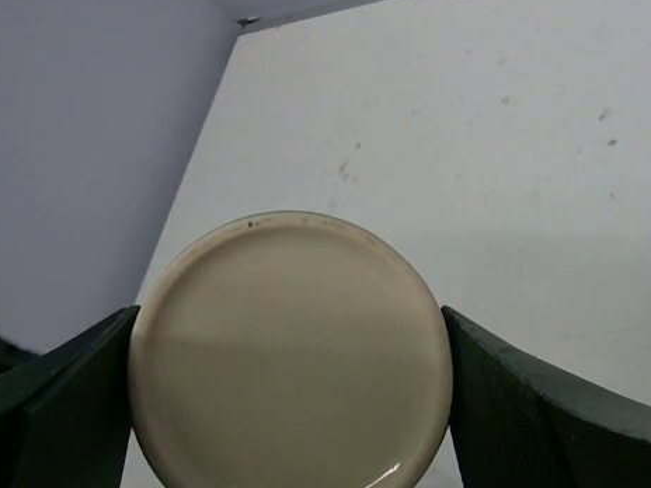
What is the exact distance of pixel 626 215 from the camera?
1.382 ft

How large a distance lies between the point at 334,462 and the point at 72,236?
695 millimetres

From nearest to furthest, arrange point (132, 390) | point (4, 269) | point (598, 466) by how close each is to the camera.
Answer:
point (598, 466)
point (132, 390)
point (4, 269)

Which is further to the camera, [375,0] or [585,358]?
[375,0]

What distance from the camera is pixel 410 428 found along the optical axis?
12.2 cm

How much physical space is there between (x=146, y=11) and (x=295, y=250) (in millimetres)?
769

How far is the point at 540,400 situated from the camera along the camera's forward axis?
0.083 metres

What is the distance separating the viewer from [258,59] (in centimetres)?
79.7

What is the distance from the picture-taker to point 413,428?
0.399ft

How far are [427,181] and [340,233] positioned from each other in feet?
1.398

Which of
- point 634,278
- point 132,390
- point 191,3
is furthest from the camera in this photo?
point 191,3

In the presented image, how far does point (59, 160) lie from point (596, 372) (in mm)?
650

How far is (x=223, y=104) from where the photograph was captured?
81.0 centimetres

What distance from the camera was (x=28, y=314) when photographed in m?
0.691

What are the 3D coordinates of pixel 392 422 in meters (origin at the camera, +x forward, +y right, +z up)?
(0.122, 0.014, -0.039)

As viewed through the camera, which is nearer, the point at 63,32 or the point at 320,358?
the point at 320,358

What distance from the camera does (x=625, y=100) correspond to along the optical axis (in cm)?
45.4

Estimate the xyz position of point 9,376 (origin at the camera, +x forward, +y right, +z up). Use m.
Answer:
(0.091, -0.054, -0.023)

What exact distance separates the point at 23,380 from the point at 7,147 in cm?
67.4

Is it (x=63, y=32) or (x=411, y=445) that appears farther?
(x=63, y=32)

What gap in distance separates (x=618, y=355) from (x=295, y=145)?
1.390 ft

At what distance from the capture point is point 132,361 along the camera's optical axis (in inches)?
4.64

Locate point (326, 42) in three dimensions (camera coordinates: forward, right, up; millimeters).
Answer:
(718, 0, 263)
